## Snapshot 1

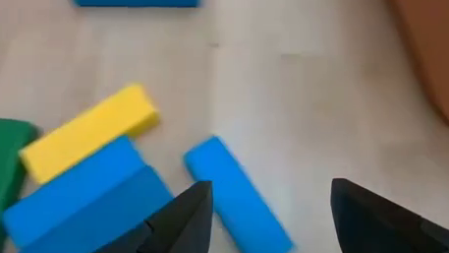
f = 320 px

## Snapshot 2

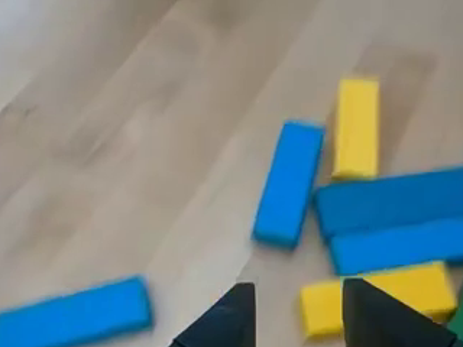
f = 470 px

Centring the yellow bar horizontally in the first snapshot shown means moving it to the right.
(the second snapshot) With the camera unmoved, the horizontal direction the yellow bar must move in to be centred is left.
